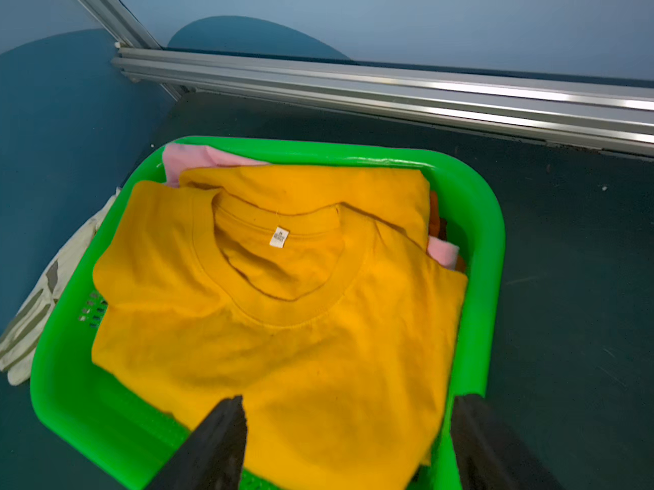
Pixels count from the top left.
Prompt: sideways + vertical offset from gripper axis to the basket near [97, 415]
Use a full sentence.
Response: To line the gripper up with the basket near [97, 415] in its own frame, it should move 7.9 inches to the left and 6.3 inches down.

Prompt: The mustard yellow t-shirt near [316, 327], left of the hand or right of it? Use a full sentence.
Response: In the photo, the mustard yellow t-shirt near [316, 327] is found to the left of the gripper.

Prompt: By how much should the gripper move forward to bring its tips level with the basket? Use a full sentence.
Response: The along-axis distance from the fingertips to the basket works out to 4.9 inches.

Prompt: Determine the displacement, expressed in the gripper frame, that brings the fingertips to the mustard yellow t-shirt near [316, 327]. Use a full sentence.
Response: In the end effector's own frame, reaching the mustard yellow t-shirt near [316, 327] takes a move of 0.7 inches to the left, 3.4 inches down and 5.6 inches forward.

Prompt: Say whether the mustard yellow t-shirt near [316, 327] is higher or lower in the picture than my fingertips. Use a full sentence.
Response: In the picture, the mustard yellow t-shirt near [316, 327] appears higher than the fingertips.

